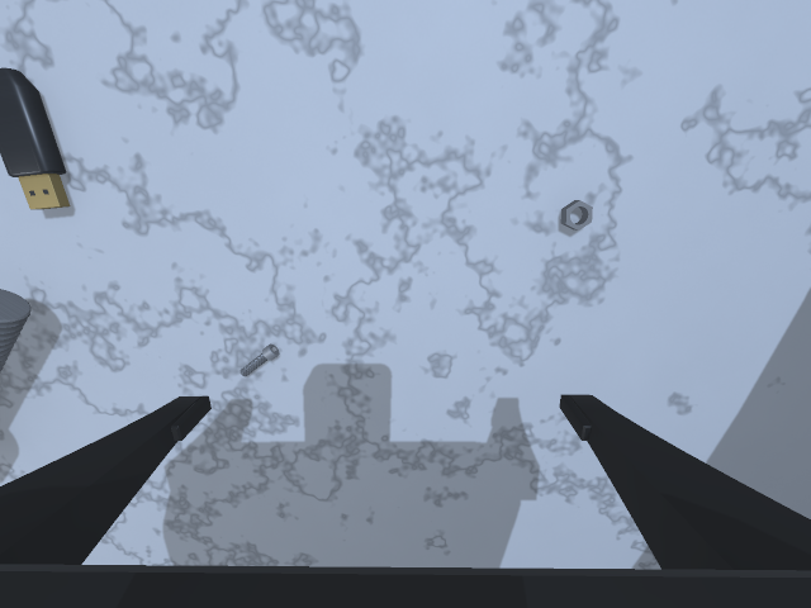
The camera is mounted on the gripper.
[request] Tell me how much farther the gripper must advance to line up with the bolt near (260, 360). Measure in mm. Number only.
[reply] 40
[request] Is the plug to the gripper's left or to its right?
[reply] left
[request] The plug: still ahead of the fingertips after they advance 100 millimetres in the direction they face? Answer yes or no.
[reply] no
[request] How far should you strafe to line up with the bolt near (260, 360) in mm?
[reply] left: 56
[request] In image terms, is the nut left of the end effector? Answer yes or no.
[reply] no
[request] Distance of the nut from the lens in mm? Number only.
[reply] 135
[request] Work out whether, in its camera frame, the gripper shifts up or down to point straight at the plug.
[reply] up
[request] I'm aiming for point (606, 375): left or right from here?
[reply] right
